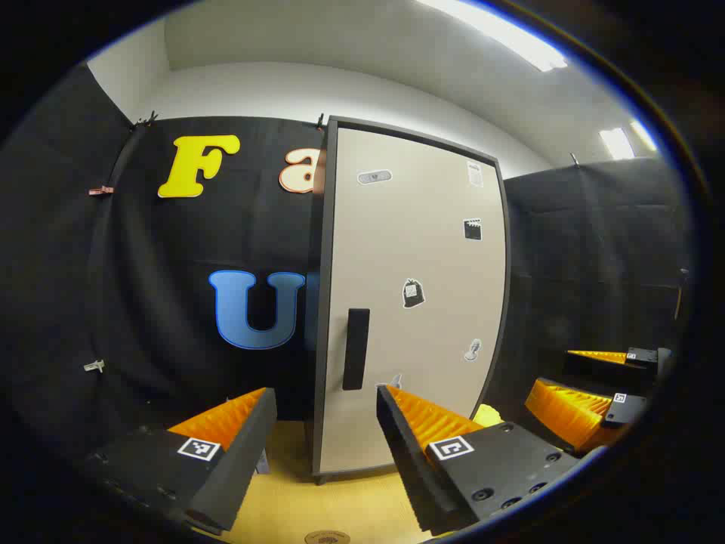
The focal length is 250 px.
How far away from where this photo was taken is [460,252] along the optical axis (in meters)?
0.41

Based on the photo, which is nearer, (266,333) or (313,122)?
(266,333)

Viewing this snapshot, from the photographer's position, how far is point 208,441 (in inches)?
2.44

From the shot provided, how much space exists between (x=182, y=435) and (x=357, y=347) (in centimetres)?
28.3

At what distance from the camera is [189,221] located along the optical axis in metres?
0.65

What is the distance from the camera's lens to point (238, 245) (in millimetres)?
713

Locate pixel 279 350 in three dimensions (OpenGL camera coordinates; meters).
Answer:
(-0.280, -0.311, -0.754)

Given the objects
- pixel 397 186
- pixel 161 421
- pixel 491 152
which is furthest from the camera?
pixel 491 152

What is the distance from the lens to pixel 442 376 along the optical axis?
16.27 inches

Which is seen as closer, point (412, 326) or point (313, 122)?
point (412, 326)

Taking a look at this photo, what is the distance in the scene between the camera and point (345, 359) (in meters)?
0.33

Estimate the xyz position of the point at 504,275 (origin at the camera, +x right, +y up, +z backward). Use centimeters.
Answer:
(30.1, -0.6, -44.9)

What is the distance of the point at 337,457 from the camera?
35.8 cm

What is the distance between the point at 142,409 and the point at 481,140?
2459mm

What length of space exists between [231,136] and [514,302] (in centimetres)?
161.8

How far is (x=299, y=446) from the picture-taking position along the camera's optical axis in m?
0.58

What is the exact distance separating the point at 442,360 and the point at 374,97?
4.548 feet
